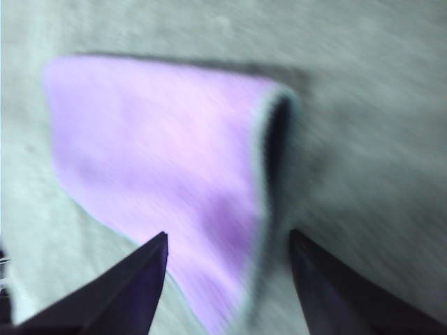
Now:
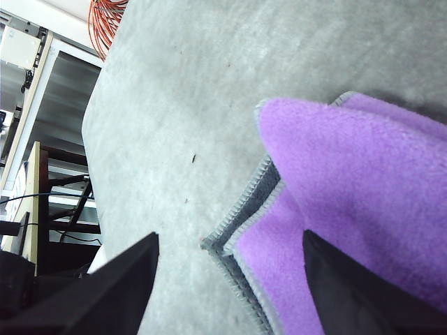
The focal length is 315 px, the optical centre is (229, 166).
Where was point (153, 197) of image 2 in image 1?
[19, 194]
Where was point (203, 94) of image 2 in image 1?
[24, 105]
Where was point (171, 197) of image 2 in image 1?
[26, 184]
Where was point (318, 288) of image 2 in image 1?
on the gripper
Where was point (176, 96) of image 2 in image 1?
[14, 116]
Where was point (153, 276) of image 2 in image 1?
on the gripper
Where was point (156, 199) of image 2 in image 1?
[21, 193]
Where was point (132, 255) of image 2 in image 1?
on the gripper
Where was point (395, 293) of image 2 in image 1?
on the gripper
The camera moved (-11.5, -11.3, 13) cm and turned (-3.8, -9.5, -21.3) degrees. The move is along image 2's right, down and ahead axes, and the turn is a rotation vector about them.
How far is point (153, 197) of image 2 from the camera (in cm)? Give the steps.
Match in image 1: (19, 194)
Lens distortion: small
Without the rotation = (19, 194) rotated by (3.8, 9.5, 21.3) degrees = (93, 109)
Parallax in y = 109 − 197 = -88 px
Pixels from centre = 109 − 166 = -57 px
Depth = (focal length × move down − pixels from centre × move ahead) ÷ parallax = (315 × (-11.3) − (-57) × 13) ÷ (-88) = (-3559.5 − (-741)) ÷ (-88) = -2818.5 ÷ (-88) = 32.0 cm
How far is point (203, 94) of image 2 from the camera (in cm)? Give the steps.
Match in image 1: (24, 105)
Lens distortion: small
Without the rotation = (24, 105) rotated by (3.8, 9.5, 21.3) degrees = (124, 32)
Parallax in x = 124 − 203 = -79 px
Pixels from centre = 124 − 229 = -105 px
Depth = (focal length × move right − pixels from centre × move ahead) ÷ parallax = (315 × (-11.5) − (-105) × 13) ÷ (-79) = (-3622.5 − (-1365)) ÷ (-79) = -2257.5 ÷ (-79) = 28.6 cm
